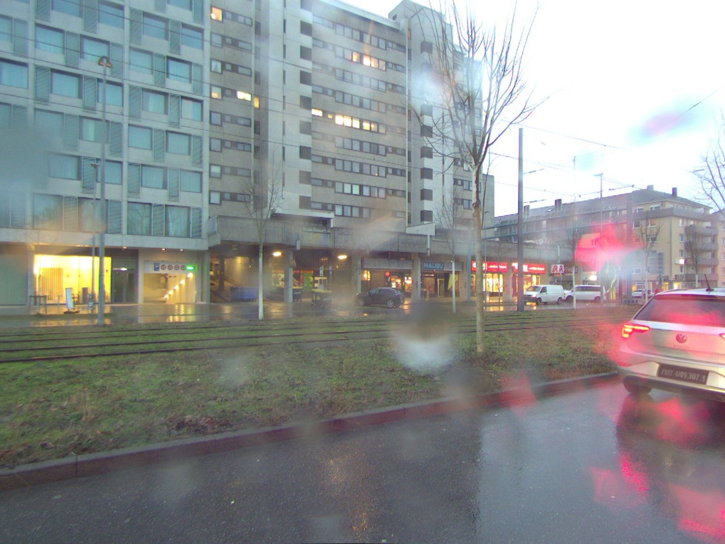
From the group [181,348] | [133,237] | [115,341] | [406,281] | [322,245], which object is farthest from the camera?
[406,281]

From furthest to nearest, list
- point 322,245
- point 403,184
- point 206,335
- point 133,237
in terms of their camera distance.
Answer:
point 403,184, point 322,245, point 133,237, point 206,335

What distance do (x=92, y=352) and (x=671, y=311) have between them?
8691mm

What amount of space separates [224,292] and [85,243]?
526 inches

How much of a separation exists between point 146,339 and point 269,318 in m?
6.42

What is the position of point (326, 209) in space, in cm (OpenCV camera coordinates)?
(-388, -637, 4758)

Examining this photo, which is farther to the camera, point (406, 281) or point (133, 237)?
point (406, 281)

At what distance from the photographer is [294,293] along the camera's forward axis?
40.4 metres

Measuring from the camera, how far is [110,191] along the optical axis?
3231 cm

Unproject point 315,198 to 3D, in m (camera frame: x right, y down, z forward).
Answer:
(-5.78, -8.64, 54.39)

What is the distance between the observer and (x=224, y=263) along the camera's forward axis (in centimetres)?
5827

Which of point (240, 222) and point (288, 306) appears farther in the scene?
point (288, 306)

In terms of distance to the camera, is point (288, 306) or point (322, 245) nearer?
point (288, 306)

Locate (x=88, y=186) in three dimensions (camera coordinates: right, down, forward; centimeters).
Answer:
(-1968, -587, 3155)

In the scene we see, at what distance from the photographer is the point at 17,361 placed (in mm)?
6882

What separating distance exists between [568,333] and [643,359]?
21.8ft

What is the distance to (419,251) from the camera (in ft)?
155

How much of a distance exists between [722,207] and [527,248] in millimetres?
43407

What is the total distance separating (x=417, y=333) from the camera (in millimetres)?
10905

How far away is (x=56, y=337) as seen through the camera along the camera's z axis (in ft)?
32.0

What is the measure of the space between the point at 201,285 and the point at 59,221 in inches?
437

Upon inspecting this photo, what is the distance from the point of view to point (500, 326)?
1308 centimetres

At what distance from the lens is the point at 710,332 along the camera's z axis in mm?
4980
